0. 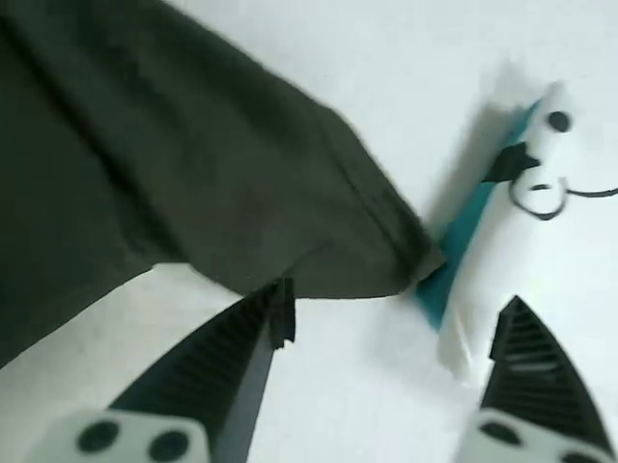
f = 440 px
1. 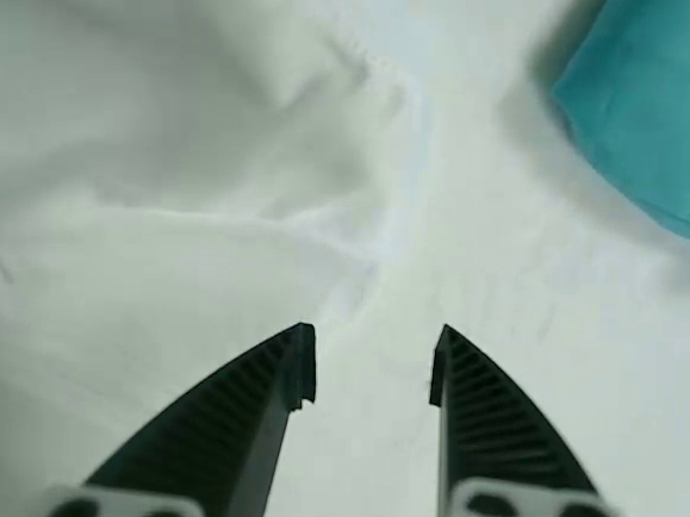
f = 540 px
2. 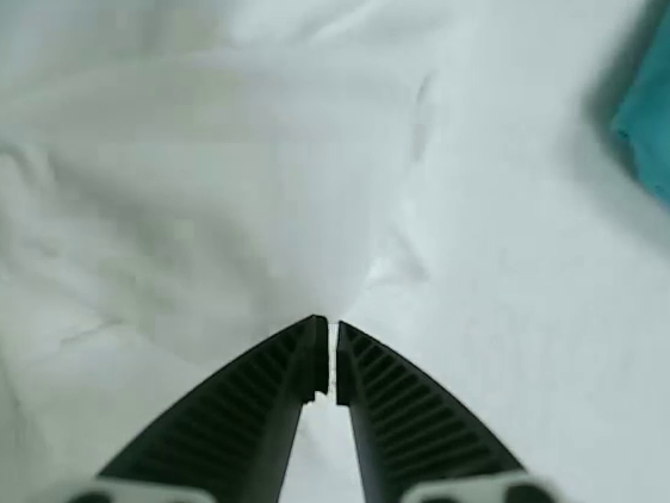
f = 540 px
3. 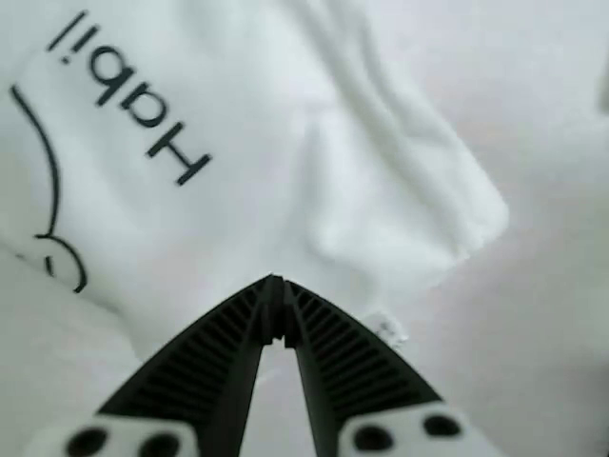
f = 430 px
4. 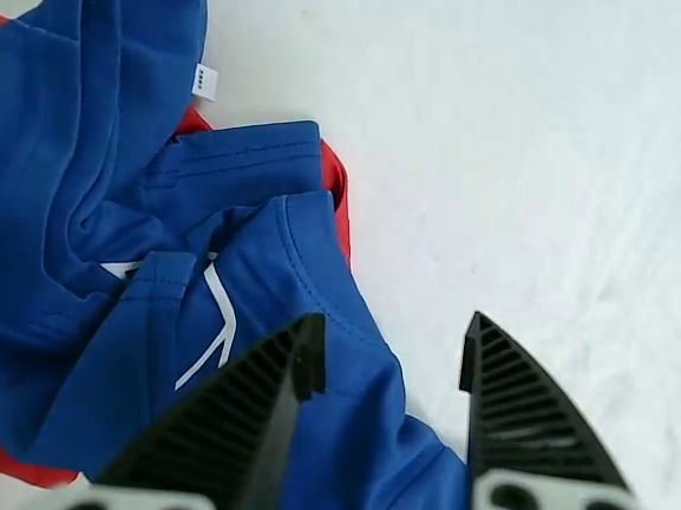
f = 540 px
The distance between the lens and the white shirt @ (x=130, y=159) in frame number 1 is 6.9 inches.
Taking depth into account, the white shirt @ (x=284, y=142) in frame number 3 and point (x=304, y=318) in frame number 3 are 3.0 inches apart.
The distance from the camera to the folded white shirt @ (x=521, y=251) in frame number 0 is 8.0 inches.
